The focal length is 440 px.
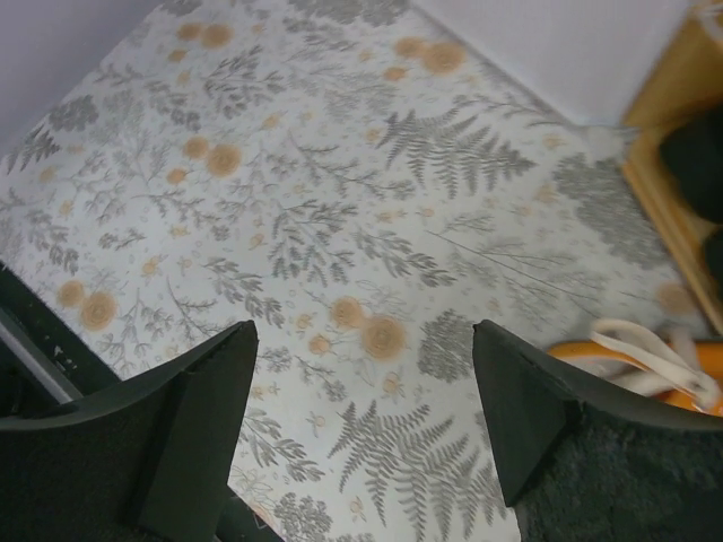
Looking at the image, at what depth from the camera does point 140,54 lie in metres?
0.547

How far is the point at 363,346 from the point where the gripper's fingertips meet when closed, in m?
0.249

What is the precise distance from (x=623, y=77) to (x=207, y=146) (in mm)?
403

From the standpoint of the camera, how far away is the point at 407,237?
421mm

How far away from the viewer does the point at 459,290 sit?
398 mm

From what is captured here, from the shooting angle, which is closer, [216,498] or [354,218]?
[216,498]

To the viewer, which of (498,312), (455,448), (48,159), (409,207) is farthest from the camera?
(48,159)

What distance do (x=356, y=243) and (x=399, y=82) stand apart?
7.55 inches

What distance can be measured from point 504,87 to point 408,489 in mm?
399

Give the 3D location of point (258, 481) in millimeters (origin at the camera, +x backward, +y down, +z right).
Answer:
(-371, 173, -91)

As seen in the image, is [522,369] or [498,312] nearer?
[522,369]

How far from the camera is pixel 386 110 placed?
0.470 meters

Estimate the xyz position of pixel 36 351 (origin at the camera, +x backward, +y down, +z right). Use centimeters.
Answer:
(-44.8, 7.8, -33.7)

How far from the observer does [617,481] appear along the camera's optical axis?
63 millimetres

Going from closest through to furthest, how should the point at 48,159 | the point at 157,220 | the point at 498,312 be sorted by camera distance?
the point at 498,312 → the point at 157,220 → the point at 48,159

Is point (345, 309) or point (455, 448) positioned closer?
point (455, 448)

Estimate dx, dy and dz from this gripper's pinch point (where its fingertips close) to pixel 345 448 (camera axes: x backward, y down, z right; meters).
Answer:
(-0.220, 0.126, -0.016)

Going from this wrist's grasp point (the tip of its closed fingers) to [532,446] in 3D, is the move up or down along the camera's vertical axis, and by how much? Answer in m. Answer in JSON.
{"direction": "down", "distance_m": 0.018}

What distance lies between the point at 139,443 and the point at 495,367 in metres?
0.088

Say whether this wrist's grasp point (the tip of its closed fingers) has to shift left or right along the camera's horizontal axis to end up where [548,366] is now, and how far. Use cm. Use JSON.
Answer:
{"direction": "right", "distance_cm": 4.2}

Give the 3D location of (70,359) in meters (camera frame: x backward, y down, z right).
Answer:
(-0.442, 0.084, -0.298)

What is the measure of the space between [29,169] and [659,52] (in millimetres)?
635

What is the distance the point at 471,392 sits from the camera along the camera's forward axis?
14.54 inches

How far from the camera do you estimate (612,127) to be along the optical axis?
387 mm

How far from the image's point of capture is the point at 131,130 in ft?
1.673

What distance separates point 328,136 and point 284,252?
0.137m

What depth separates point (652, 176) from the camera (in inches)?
15.23
